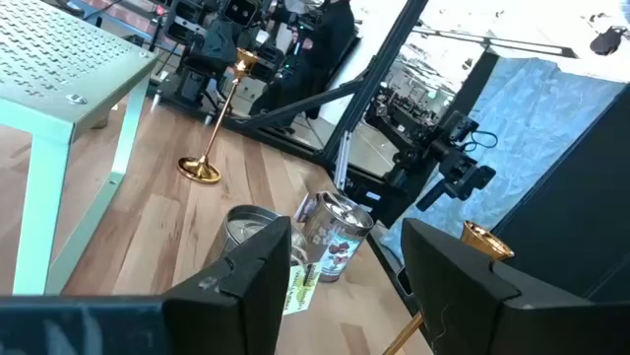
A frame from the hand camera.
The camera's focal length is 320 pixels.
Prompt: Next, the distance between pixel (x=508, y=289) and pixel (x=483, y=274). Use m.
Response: approx. 0.006 m

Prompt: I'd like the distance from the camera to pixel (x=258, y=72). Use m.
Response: approx. 0.518 m

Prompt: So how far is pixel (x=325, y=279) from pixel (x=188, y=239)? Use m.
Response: approx. 0.175 m

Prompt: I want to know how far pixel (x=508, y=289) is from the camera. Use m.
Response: approx. 0.060 m

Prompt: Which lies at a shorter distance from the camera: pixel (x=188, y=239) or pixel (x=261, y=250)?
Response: pixel (x=261, y=250)

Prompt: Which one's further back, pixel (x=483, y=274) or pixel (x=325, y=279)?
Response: pixel (x=325, y=279)

